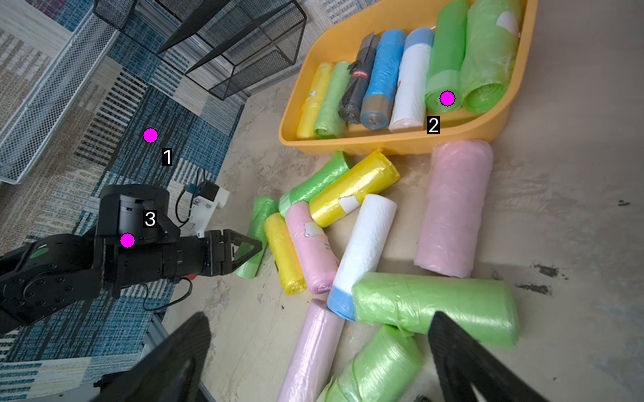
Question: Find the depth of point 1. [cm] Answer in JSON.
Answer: {"answer_cm": 65.1}

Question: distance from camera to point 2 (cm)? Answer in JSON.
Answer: {"answer_cm": 28.5}

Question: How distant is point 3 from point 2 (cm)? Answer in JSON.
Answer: {"answer_cm": 43.3}

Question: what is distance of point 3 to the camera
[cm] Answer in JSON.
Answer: {"answer_cm": 27.9}

